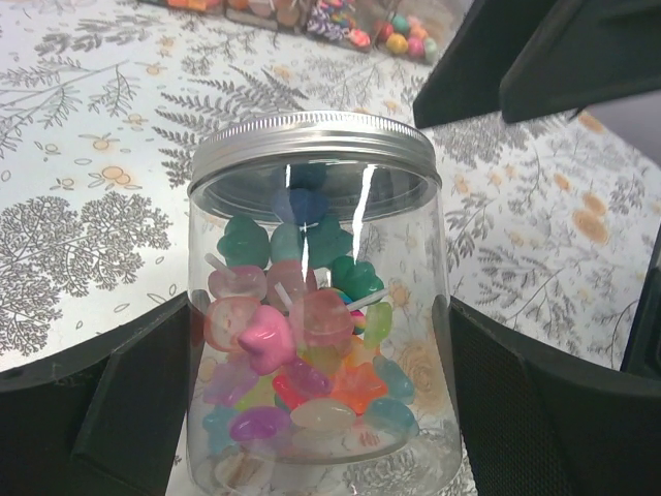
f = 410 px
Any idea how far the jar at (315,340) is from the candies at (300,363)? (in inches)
0.3 in
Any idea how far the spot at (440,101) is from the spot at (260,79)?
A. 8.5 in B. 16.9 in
A
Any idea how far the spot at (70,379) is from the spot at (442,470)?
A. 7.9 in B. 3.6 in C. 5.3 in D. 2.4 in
B
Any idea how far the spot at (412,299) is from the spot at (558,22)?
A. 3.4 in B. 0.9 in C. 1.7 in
A
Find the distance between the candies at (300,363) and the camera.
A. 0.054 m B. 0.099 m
B
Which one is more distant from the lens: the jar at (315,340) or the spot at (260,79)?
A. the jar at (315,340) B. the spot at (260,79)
B
